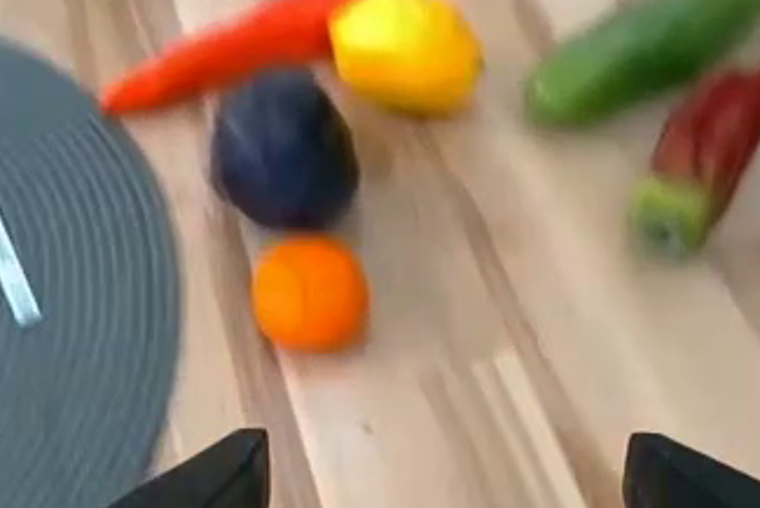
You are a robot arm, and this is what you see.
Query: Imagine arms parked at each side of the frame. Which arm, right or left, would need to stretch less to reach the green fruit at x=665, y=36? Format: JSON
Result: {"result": "right"}
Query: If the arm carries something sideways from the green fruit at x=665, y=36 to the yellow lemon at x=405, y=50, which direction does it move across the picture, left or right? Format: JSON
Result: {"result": "left"}
